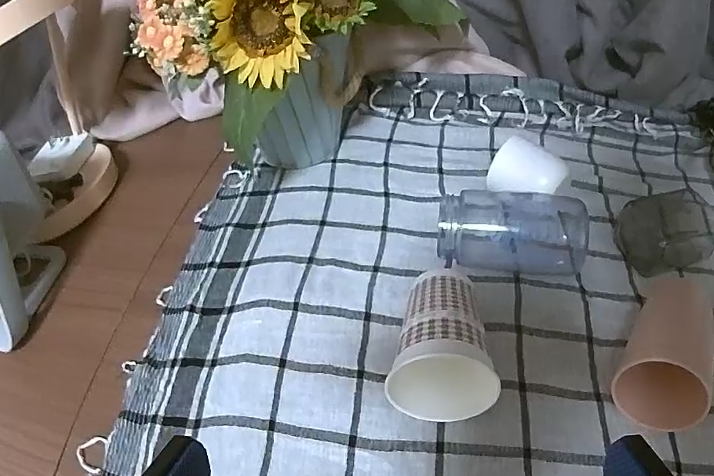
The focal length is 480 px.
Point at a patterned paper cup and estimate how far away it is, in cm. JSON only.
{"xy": [444, 347], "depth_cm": 28.8}
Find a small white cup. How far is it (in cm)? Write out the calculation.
Location: (526, 167)
Edges: (493, 157), (558, 189)
Size in the image = √((558 − 493)² + (189 − 157)²) = 72 px
True size ≈ 6.8 cm
Distance from the camera = focal length × true size ÷ size in the image = 480 × 6.8 ÷ 72 = 45.3 cm
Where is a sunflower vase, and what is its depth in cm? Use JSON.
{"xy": [299, 116], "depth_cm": 46.2}
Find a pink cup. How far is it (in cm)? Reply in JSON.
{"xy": [668, 355], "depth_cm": 27.7}
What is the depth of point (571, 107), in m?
0.56
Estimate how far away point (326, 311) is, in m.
0.39
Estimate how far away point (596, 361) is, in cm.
35.6
